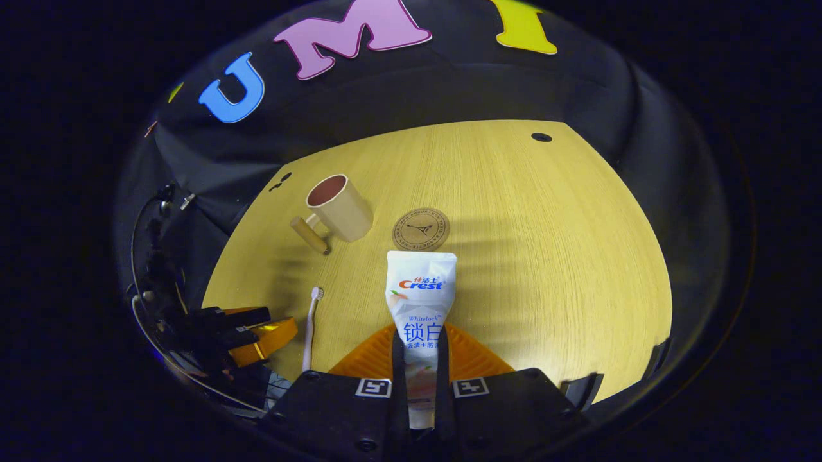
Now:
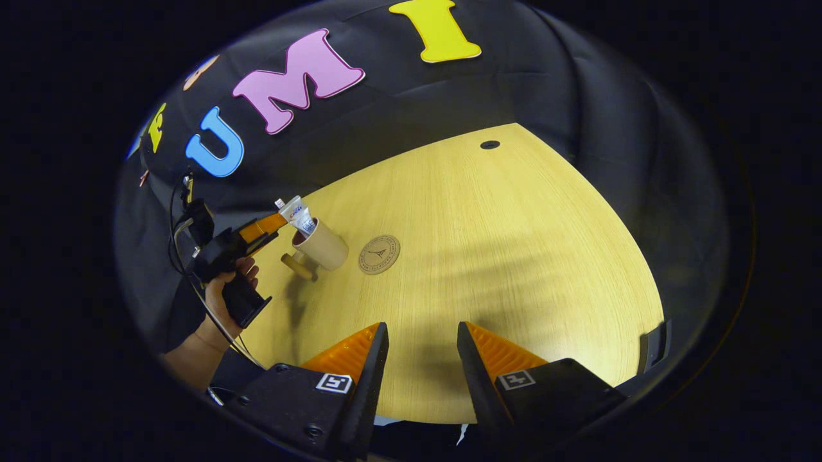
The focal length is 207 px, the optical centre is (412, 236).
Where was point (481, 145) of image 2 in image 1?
[533, 135]
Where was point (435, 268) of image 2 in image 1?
[496, 257]
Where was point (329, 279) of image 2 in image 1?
[348, 253]
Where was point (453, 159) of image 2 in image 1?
[505, 142]
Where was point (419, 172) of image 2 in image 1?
[466, 146]
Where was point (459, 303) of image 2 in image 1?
[524, 296]
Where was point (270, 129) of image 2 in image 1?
[301, 75]
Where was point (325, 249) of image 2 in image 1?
[348, 215]
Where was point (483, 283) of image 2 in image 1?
[548, 281]
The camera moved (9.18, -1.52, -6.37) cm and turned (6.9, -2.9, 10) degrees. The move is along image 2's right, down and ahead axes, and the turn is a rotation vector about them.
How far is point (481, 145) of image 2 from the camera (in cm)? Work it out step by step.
In image 1: (533, 135)
Lens distortion: too large to triangulate
Depth by eye ≈ 48.8 cm
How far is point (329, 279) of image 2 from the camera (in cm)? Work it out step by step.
In image 1: (348, 253)
Lens distortion: too large to triangulate
Depth by eye ≈ 39.1 cm
